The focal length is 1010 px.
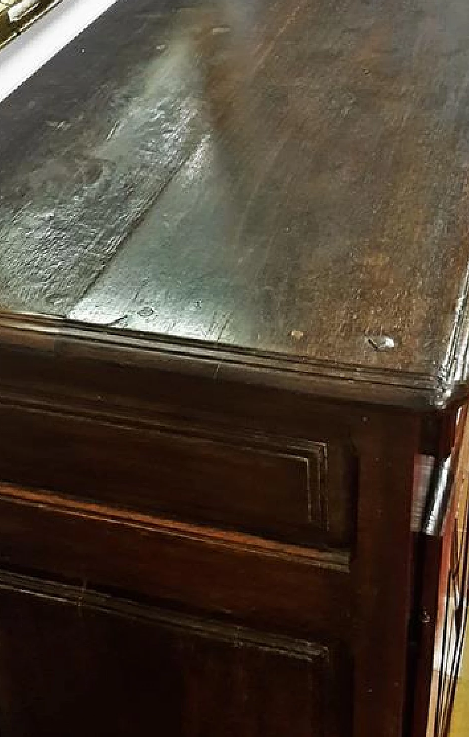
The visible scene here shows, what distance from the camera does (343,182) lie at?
2.74ft

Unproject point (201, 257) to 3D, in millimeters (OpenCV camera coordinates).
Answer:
(-25, -83, 754)

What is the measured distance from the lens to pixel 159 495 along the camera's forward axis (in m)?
0.77

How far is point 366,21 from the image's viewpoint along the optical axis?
1.12 m

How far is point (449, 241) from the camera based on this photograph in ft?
2.47

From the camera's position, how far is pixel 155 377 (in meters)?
0.68

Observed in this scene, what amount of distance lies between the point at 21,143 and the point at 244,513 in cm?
41

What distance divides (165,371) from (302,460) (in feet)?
0.38

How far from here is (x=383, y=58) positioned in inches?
40.8

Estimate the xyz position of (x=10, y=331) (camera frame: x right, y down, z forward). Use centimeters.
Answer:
(-15, -3, 70)

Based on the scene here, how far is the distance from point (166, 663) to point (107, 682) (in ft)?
0.26

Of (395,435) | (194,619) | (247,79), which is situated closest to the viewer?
(395,435)

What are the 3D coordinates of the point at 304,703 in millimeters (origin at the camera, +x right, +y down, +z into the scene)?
(60, 286, 863)

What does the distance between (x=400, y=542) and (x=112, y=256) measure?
0.30 meters

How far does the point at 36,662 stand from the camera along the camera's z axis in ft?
3.12

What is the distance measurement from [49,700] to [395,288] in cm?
55

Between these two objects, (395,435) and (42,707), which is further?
(42,707)

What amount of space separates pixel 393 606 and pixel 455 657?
0.59 metres

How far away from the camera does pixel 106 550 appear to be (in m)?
0.83

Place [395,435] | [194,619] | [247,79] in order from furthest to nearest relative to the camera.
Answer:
[247,79] → [194,619] → [395,435]

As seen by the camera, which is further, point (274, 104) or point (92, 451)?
point (274, 104)

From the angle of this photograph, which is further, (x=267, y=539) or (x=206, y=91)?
(x=206, y=91)

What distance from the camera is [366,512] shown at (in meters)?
0.71
